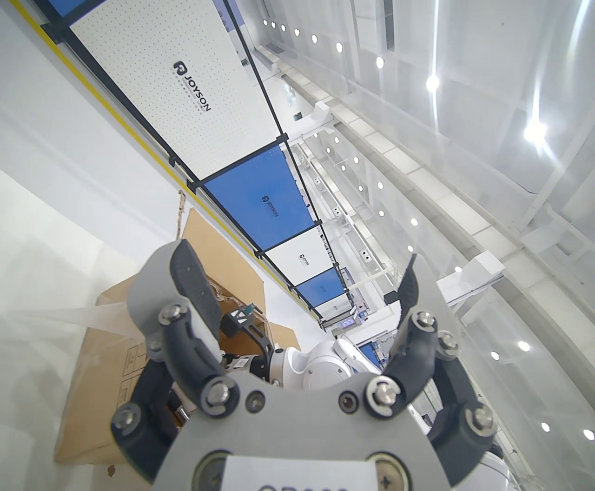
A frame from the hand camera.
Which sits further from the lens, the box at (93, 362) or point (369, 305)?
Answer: point (369, 305)
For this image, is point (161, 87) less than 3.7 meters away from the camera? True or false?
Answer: true
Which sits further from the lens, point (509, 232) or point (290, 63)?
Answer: point (290, 63)
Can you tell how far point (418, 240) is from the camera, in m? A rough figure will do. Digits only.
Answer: 8.6
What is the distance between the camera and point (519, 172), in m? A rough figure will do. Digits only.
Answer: 5.8
